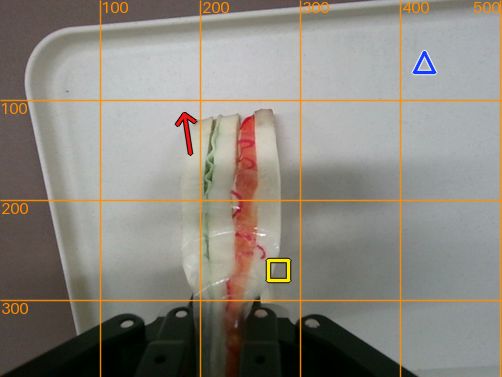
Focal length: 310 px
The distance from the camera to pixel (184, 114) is 0.19 metres.
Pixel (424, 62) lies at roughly 0.18 metres from the camera.
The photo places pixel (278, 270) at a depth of 0.21 metres.
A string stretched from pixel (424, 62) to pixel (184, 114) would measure 0.15 metres.
